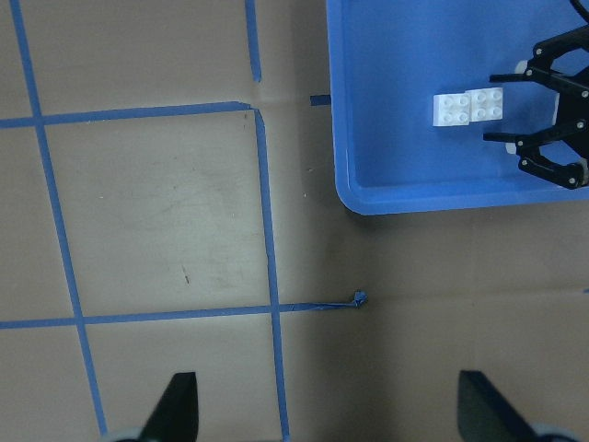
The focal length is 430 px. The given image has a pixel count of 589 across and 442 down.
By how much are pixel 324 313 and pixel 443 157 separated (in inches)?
9.04

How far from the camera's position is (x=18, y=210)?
1.609 feet

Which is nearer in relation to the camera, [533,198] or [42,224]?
[533,198]

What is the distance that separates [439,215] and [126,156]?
0.36m

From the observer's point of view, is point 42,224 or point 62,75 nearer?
point 62,75

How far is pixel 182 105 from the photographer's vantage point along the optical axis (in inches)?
18.17

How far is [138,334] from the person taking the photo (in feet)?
1.74

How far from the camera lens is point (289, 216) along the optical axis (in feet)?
1.62

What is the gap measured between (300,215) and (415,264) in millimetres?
150

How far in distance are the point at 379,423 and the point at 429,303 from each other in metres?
0.18

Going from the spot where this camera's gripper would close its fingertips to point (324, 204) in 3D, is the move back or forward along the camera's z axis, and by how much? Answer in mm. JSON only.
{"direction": "forward", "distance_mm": 329}

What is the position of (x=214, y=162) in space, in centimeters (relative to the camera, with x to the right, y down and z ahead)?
(-9.2, -6.7, 47.7)

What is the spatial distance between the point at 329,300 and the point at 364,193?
0.14 metres

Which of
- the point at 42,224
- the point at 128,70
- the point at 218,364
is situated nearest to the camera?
the point at 128,70

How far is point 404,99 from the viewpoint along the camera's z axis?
460mm

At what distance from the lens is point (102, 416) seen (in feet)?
1.84

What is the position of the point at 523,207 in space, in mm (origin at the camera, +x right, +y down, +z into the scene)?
(260, -17, 491)

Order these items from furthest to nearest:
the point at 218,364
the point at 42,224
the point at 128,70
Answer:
the point at 218,364 > the point at 42,224 > the point at 128,70

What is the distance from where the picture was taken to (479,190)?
46.5 cm

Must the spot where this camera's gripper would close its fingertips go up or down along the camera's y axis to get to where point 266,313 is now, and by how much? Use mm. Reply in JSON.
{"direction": "down", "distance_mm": 54}

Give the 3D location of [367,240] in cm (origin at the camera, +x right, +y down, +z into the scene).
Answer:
(8.3, 2.1, 50.0)

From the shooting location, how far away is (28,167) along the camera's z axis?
47.8cm

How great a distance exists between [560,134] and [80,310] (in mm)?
552

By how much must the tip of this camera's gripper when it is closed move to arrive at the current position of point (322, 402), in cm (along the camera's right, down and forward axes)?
(2.1, 17.7, 39.5)

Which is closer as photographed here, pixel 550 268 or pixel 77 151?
pixel 77 151

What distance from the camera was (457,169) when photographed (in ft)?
1.57

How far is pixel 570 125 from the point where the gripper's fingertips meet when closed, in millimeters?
340
